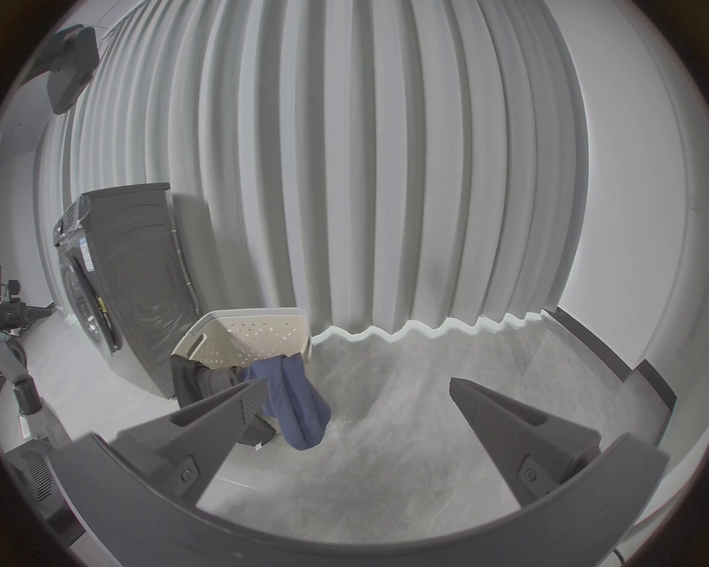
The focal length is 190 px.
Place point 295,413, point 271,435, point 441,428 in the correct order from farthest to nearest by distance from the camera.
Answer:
point 441,428
point 271,435
point 295,413

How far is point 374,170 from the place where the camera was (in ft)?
2.429

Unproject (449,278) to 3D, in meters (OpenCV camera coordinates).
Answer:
(0.449, -0.026, 0.875)

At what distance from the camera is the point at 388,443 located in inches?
19.67

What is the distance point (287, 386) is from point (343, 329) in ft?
2.164

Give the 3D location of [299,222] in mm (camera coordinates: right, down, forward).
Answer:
(-226, -250, 768)

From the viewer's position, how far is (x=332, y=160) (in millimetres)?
715

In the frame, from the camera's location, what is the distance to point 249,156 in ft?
2.200

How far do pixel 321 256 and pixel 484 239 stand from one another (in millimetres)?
759

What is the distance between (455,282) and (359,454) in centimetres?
85.6

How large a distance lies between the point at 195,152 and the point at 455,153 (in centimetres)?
115.9

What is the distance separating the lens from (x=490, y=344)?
865 millimetres

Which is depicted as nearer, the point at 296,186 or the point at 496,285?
the point at 296,186

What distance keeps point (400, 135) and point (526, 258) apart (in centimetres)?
90.7

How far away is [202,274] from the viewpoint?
0.836 m

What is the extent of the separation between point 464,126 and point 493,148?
0.164 m

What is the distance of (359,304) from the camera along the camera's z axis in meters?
0.944

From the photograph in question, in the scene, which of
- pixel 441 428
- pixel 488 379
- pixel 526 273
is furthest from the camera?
pixel 526 273

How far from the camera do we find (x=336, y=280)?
3.033 ft

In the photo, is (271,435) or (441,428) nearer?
(271,435)

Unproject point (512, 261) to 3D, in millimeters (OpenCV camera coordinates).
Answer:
(809, -112, 830)

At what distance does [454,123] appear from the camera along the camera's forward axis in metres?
0.590
